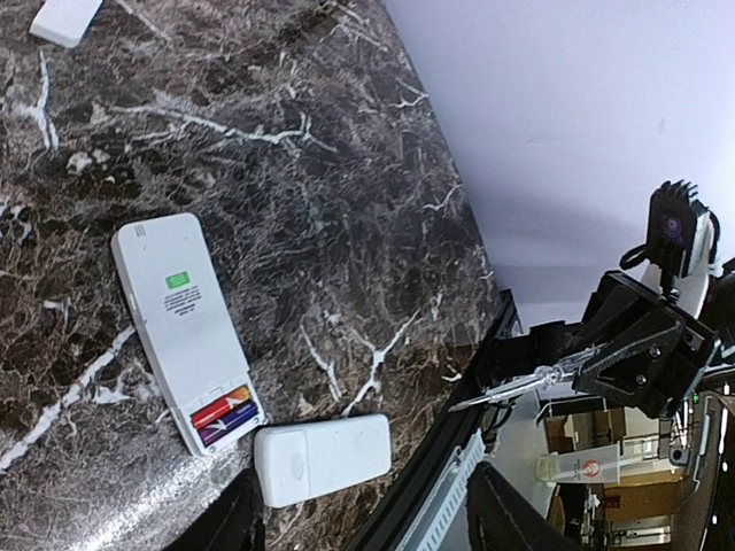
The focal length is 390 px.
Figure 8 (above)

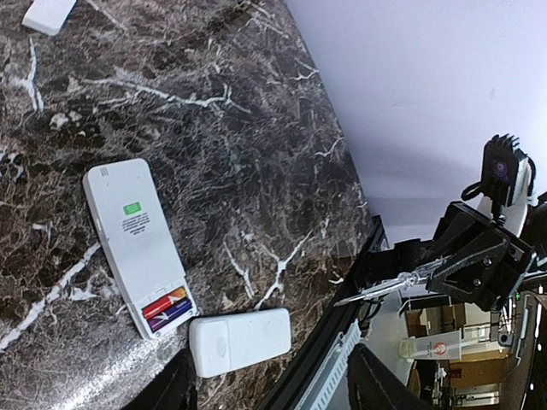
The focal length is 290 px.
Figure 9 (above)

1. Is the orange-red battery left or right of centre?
left
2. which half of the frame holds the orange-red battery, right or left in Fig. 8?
left
